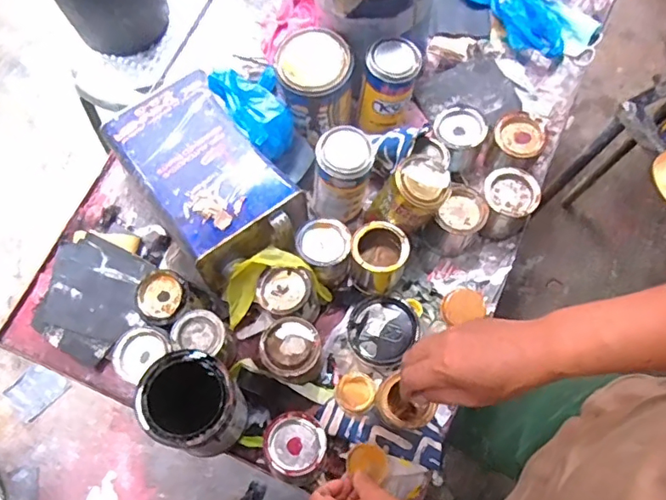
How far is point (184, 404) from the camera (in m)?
0.569
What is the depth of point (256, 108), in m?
0.666
